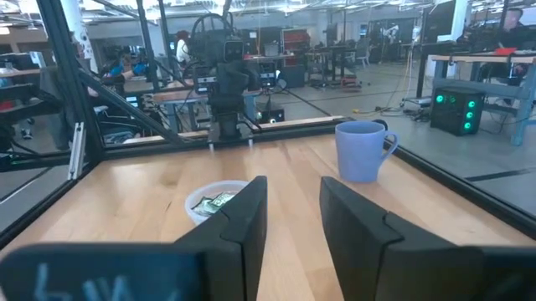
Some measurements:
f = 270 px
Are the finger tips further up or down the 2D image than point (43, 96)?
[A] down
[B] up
[A] down
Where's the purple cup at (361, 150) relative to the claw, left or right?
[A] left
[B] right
[B] right
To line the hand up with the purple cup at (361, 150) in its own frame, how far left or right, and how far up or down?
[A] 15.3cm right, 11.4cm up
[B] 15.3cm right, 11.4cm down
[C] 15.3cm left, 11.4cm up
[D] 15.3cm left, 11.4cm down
[B] 15.3cm right, 11.4cm down
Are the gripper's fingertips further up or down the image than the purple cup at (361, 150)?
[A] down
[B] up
[A] down
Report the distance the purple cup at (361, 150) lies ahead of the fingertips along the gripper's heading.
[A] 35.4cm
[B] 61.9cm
[A] 35.4cm
